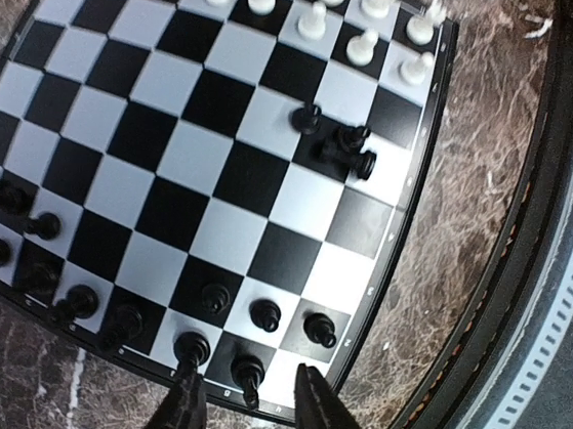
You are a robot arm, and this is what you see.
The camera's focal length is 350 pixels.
Question: Is the board near column 138, row 102 less than 30 cm from where the fingers end?
Answer: yes

